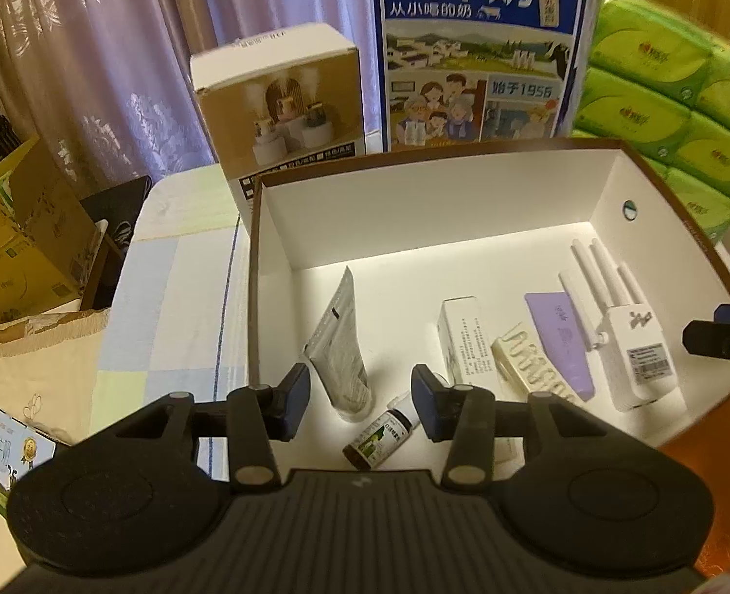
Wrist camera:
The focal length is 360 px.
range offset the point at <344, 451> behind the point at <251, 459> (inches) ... 7
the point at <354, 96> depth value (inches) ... 11
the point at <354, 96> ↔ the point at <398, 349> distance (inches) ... 8
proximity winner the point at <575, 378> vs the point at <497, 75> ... point at <575, 378>
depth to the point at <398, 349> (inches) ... 11
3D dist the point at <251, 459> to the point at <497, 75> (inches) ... 16
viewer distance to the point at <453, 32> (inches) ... 11
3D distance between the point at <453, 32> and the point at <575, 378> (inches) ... 13
